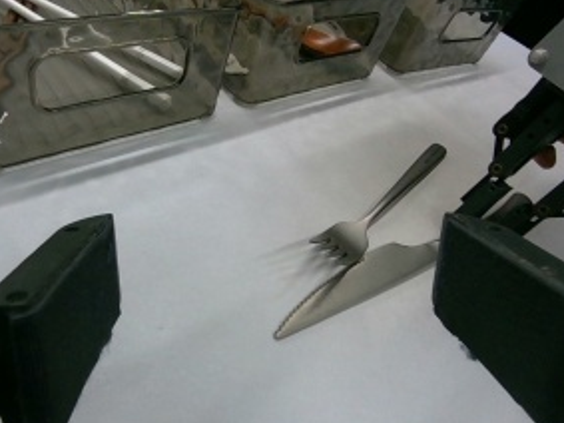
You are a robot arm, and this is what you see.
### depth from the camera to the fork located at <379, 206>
Approximately 27.9 cm.

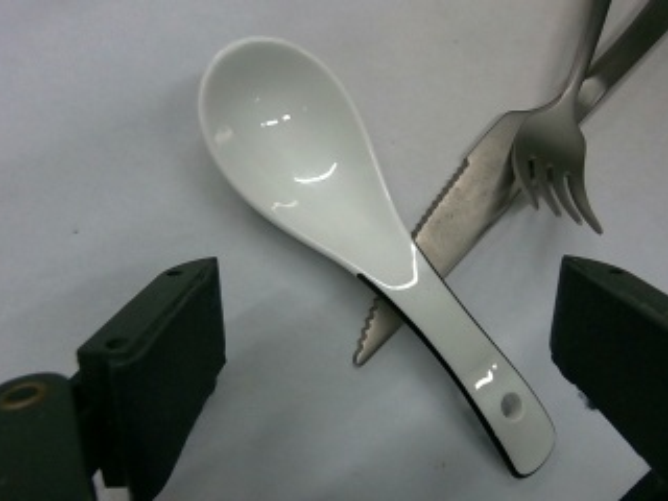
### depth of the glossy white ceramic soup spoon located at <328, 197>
Approximately 12.7 cm.

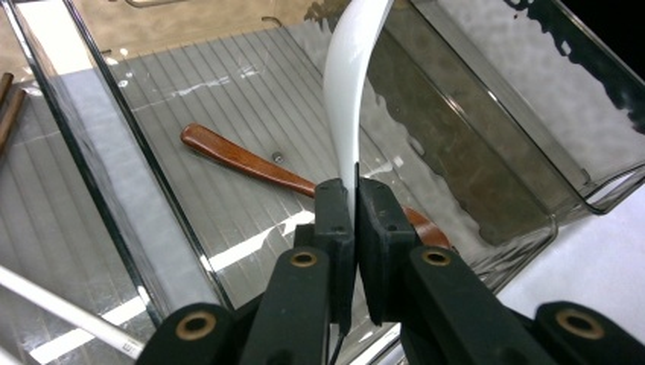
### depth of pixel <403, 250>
Approximately 7.6 cm.

